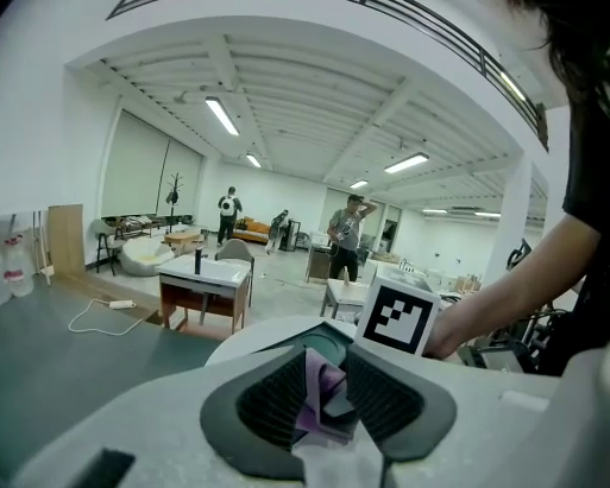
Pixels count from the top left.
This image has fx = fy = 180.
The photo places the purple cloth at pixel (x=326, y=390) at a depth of 0.18 meters.
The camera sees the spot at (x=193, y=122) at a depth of 3.39 meters.
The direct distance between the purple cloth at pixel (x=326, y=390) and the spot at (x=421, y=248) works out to 5.50 meters.
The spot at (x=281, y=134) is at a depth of 3.52 meters.
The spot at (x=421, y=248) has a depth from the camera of 4.55 meters.
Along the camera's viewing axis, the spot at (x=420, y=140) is 2.31 meters out.
